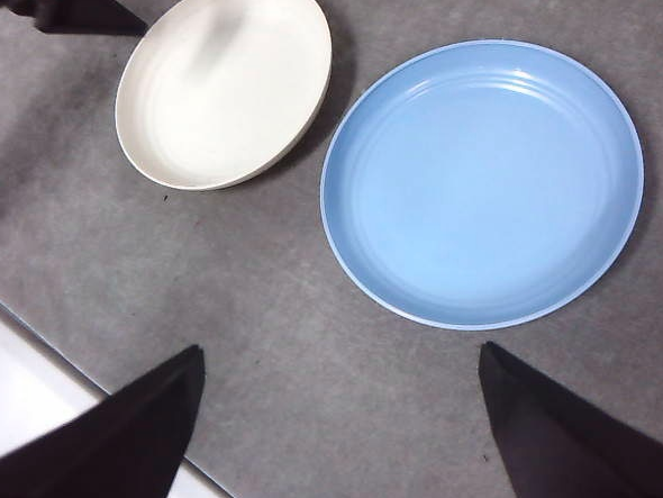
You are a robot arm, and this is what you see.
- Work out how far the white plate near x=226, y=78 is from the camera's viewpoint. Round it. Reply in plain English.
- The range from the camera to the white plate near x=226, y=78 is 0.44 meters.
- Which lies at the greater depth: pixel x=263, y=465 or pixel x=21, y=143? Reply in plain English.
- Given pixel x=263, y=465 and pixel x=21, y=143, the farther one from the lens is pixel x=21, y=143.
- Between pixel x=634, y=205 and pixel x=651, y=52, which is further from where the shot was taken? Reply in plain English.
- Looking at pixel x=651, y=52 and pixel x=634, y=205, the one further back is pixel x=651, y=52.
- depth of pixel x=227, y=358
Round it. Reply in plain English.
- Pixel x=227, y=358 has a depth from the camera of 0.37 meters.
- How far does the blue plate near x=481, y=181 lie from the point of view of this shot? Round it. Reply in plain English.
- The blue plate near x=481, y=181 lies at roughly 0.34 meters from the camera.
- between pixel x=533, y=250 and pixel x=253, y=247 which is further from camera
Reply in plain English.
- Comparing how far pixel x=533, y=250 and pixel x=253, y=247 are from the camera, the farther is pixel x=253, y=247.
